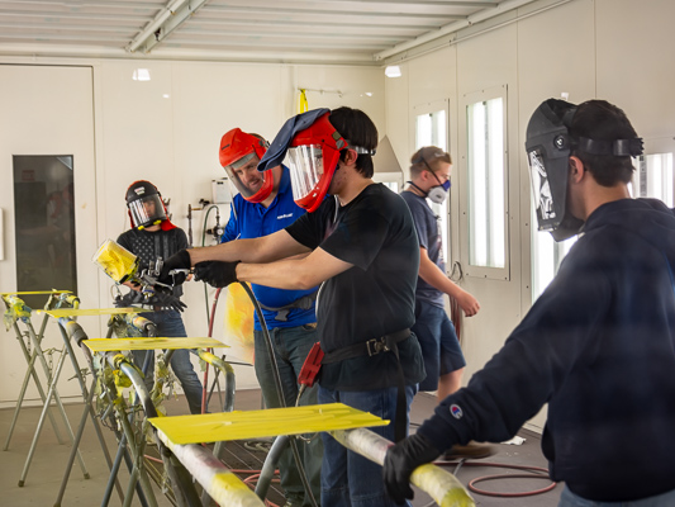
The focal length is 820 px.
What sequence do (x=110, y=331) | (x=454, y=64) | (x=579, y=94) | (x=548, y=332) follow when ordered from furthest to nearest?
(x=454, y=64) → (x=579, y=94) → (x=110, y=331) → (x=548, y=332)

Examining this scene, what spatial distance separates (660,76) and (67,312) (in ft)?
10.3

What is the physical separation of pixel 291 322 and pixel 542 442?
2073mm

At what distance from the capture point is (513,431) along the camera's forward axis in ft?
4.70

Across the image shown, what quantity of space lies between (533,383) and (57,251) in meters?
5.93

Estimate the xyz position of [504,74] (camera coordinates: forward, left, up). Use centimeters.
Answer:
(553, -112, 120)

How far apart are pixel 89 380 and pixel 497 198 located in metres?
3.72

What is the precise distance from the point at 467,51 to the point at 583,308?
15.7 feet

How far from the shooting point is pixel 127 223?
6.80 metres

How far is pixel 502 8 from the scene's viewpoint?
5.40 metres

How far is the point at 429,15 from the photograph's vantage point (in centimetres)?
585

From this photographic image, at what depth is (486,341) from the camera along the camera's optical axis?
19.2 ft

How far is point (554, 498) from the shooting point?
4181 millimetres

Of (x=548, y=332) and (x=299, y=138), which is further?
(x=299, y=138)

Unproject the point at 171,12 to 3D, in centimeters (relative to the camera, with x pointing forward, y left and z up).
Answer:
(539, 109, 158)

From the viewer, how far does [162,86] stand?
6.91 meters

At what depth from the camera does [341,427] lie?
1.57m

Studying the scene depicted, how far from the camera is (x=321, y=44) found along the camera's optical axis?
6.85m

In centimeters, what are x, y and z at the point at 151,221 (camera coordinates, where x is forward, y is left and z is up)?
(547, 124, 21)

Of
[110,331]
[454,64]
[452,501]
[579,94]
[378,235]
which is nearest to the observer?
[452,501]

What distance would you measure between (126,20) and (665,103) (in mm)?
3686

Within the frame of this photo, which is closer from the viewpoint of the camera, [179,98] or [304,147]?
[304,147]
